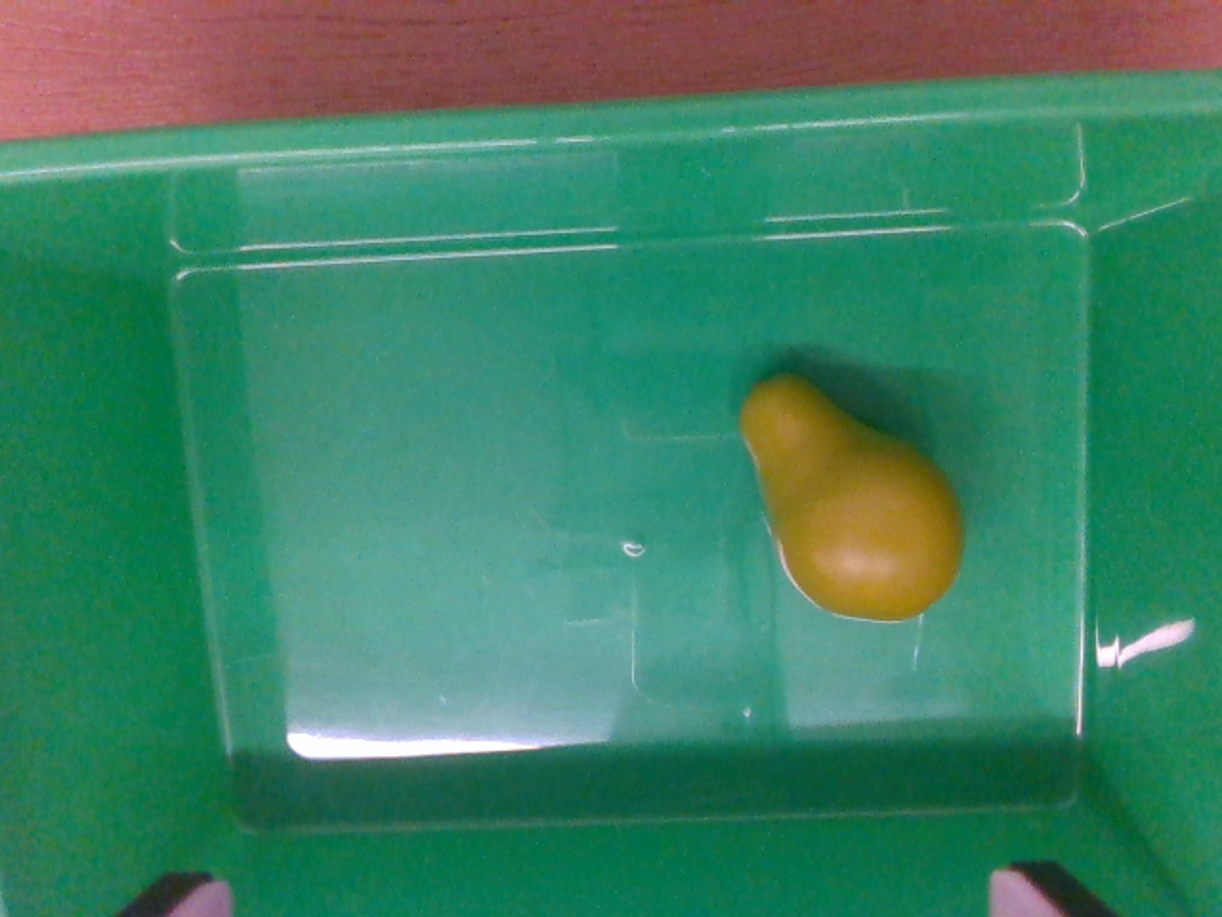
Question: Which edge of the photo, right or left, is the green plastic bin at pixel (388, 558) farther from? Answer in JSON.
Answer: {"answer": "right"}

Question: Would the part of the green plastic bin at pixel (388, 558) survive a crop that discards the left half of the image? Answer in JSON.
Answer: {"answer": "no"}

Question: If the yellow pear-shaped fruit at pixel (867, 520) is the target, which direction of camera turn would worsen the aim, right or left? Answer in JSON.
Answer: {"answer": "left"}

